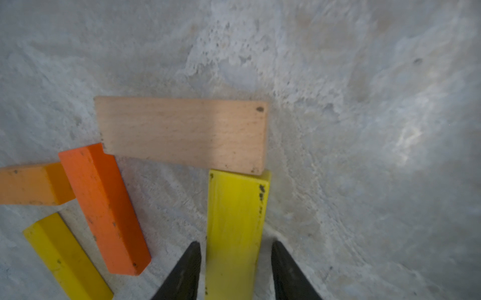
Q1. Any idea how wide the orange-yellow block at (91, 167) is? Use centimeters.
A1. 3.0

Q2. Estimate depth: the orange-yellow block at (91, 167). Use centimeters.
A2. 10.0

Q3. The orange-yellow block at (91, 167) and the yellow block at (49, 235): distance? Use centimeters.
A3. 9.4

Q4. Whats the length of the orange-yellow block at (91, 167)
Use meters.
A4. 0.087

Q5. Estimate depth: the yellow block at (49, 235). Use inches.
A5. 5.4

